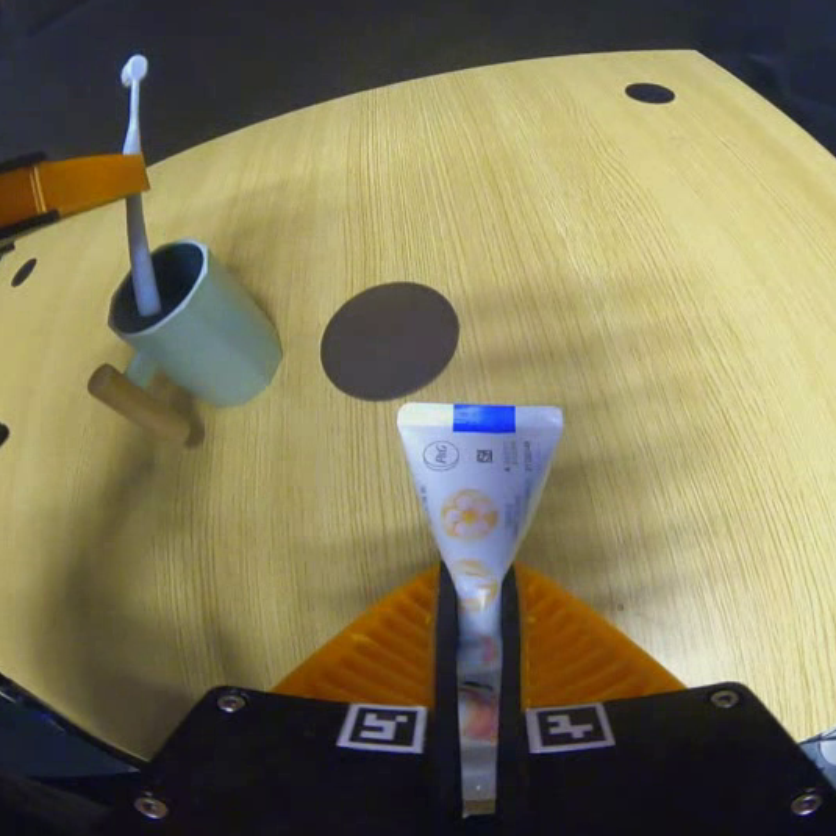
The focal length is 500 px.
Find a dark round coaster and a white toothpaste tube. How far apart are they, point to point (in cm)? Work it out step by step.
Dark round coaster: at (389, 341), depth ~ 30.1 cm
White toothpaste tube: at (478, 482), depth ~ 13.3 cm
Offset across the image ~ 7.3 cm
Depth offset = 30.1 - 13.3 = 16.8 cm
Total distance = sqrt(offset across the image**2 + depth offset**2) = sqrt(7.3**2 + 16.8**2) = 18.3 cm
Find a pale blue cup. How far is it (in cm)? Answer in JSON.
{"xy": [208, 333], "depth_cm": 24.2}
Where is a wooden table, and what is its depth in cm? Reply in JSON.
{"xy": [716, 333], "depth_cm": 26.7}
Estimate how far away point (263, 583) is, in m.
0.230
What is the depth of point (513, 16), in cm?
42.2
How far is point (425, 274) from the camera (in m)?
0.327
